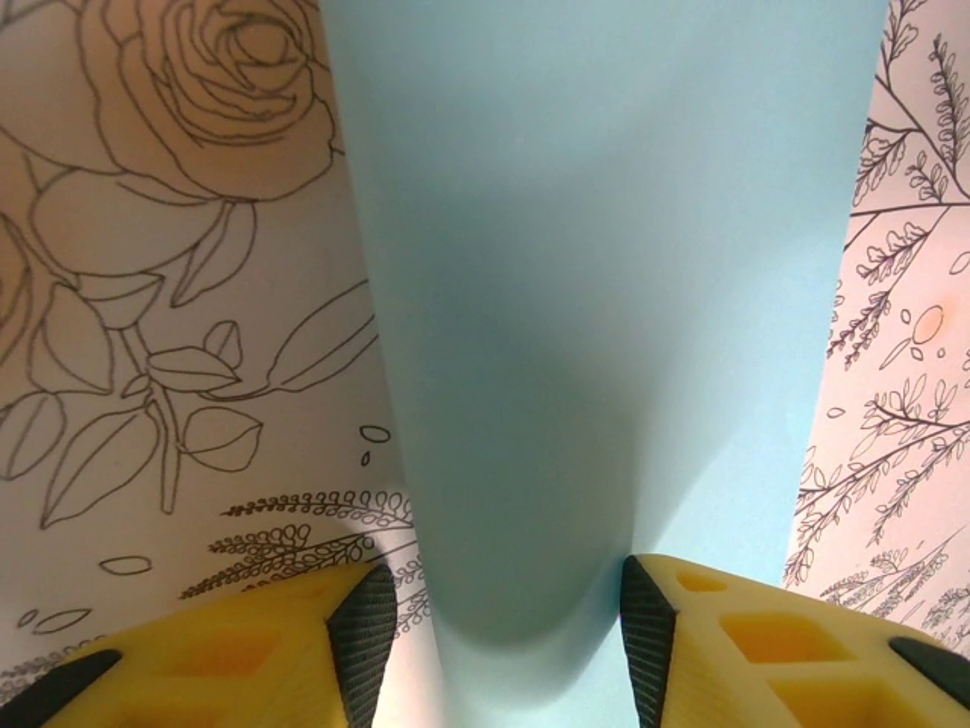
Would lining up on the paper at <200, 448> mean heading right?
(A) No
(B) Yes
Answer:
(A) No
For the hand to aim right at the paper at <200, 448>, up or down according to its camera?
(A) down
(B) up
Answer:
(B) up
